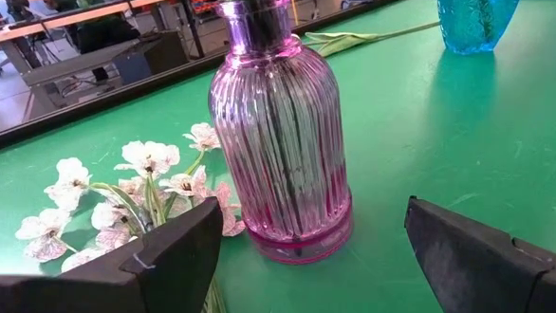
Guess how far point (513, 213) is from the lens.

16.4 centimetres.

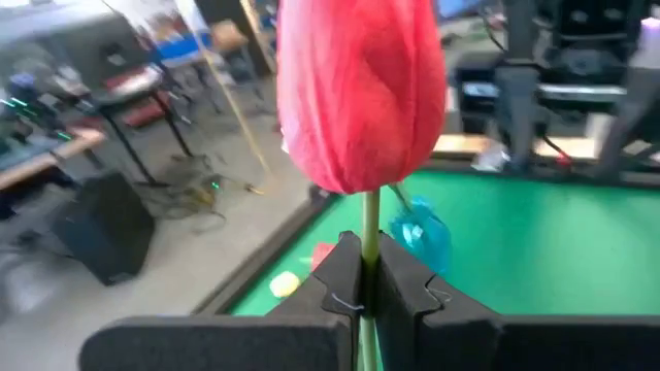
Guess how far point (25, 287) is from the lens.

249.8 centimetres.

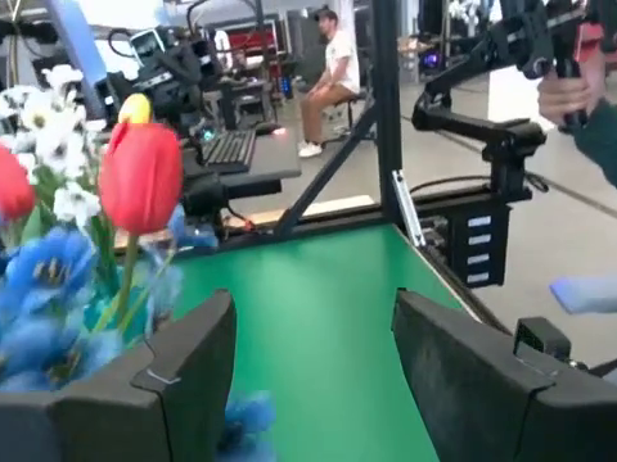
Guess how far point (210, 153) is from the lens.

118.2 centimetres.

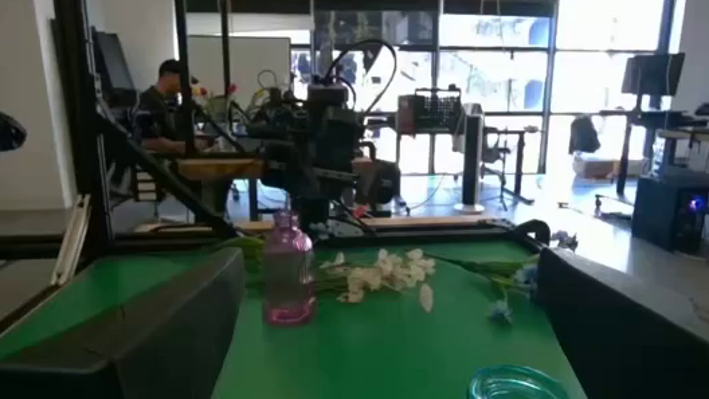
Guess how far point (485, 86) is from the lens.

491.6 centimetres.

